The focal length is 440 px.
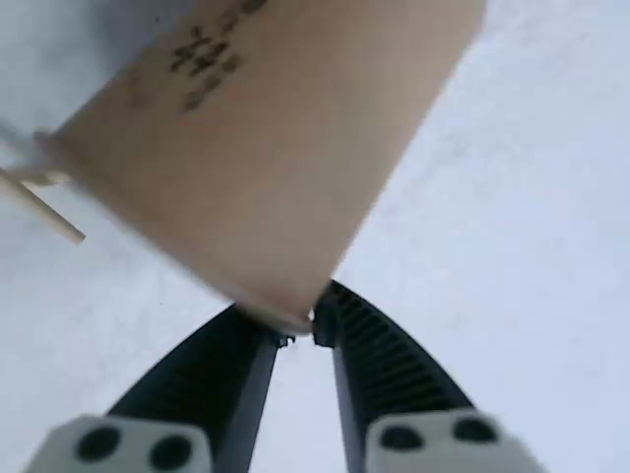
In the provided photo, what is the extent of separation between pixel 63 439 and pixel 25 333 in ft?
0.39

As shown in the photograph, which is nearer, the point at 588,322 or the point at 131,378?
the point at 131,378

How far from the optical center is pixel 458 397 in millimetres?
88

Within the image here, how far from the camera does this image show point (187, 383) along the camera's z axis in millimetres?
91

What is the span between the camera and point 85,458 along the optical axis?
70 mm

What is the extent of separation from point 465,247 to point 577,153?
0.06 metres

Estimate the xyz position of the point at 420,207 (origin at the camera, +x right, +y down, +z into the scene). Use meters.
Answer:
(0.040, -0.012, 0.185)

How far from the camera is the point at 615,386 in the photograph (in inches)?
10.27

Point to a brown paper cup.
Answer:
(266,148)

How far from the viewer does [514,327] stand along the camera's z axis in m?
0.22

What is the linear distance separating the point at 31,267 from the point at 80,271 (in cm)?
1.6

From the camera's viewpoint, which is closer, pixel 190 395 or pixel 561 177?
pixel 190 395

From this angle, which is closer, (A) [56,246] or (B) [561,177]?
(A) [56,246]

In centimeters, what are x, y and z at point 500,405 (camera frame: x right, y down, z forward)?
(9.6, 9.2, 24.4)

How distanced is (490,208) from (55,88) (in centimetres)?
16.9

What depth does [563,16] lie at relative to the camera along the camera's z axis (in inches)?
6.60

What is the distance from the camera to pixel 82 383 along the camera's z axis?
0.592ft

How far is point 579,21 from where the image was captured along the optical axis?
0.557 ft
